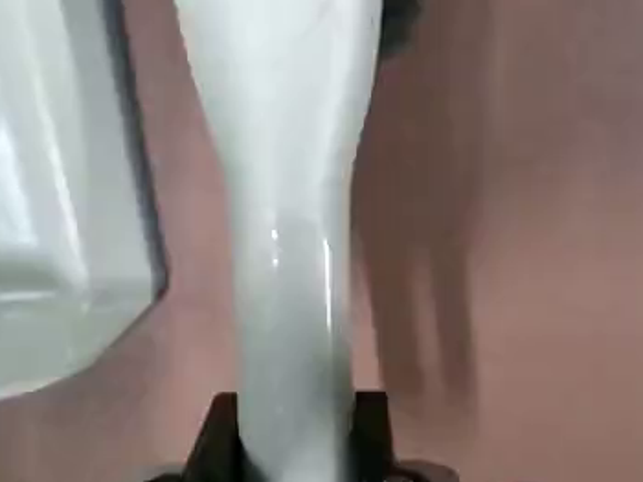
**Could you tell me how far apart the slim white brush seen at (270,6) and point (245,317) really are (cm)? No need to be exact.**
About 5 cm.

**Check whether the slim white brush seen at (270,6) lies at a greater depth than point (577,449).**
No.

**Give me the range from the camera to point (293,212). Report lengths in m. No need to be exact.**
About 0.12 m.

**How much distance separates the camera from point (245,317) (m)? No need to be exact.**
About 0.13 m.

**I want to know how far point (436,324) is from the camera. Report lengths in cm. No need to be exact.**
About 21 cm.

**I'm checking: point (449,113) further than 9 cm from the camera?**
Yes.

